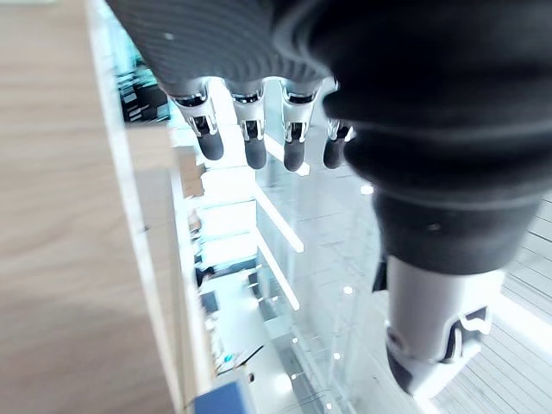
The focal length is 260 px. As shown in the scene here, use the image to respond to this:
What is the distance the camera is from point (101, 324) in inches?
6.91

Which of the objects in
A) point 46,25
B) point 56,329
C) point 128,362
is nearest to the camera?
point 46,25

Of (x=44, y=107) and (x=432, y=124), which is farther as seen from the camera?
(x=44, y=107)

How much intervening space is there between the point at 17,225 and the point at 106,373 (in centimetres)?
11.6

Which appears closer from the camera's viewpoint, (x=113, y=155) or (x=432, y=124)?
(x=432, y=124)

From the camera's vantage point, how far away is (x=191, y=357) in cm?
30.5

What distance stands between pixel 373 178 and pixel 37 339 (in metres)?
0.22

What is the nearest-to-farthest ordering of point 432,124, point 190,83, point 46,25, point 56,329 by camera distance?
point 432,124 → point 190,83 → point 46,25 → point 56,329

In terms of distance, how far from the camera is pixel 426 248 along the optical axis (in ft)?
0.27

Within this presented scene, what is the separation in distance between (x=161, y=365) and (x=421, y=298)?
0.640 ft

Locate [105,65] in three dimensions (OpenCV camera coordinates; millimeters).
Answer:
(-111, -93, 163)

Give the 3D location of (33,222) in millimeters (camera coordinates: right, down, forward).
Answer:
(-141, 5, 147)

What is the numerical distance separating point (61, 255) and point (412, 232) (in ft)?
0.62

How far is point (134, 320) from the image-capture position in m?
0.18

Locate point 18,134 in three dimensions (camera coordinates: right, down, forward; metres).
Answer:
(-0.137, -0.041, 0.134)

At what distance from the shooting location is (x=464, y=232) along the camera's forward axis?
0.07 m

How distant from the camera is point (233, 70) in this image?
0.241 ft

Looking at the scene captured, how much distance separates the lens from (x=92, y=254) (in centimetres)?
16.3

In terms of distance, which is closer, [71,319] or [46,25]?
[46,25]

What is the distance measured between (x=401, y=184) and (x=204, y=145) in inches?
4.56

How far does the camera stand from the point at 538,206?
6.2cm

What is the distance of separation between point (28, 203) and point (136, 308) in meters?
0.09

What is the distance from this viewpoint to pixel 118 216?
0.532ft
